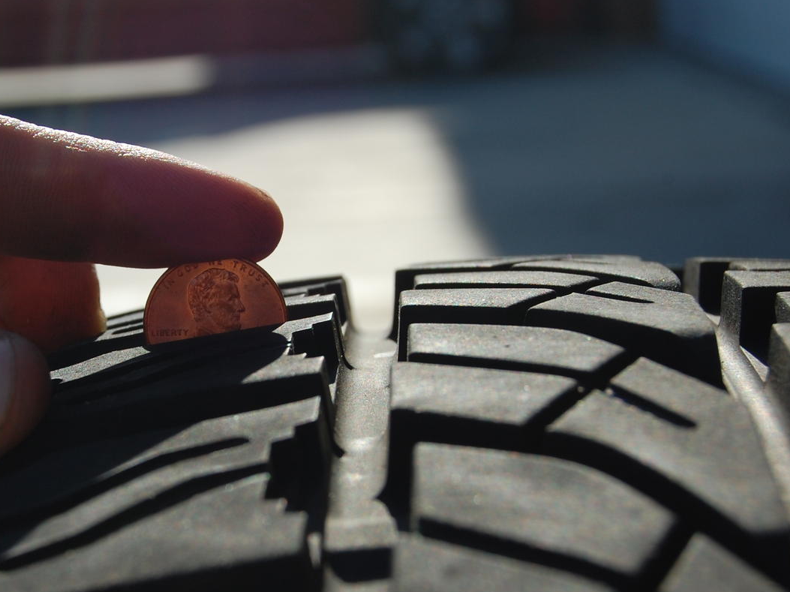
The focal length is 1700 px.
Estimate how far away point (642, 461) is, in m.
0.177
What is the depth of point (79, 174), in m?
0.241
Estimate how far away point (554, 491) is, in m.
0.176
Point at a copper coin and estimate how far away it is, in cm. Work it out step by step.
Location: (211, 301)
Endpoints: (145, 311), (282, 293)
Size in pixels = sqrt((282 - 145)^2 + (311 - 293)^2) = 138 px
Real size: about 1.9 cm
Depth = focal length * real size / size in pixels = 1700 * 1.9 / 138 = 23.4 cm
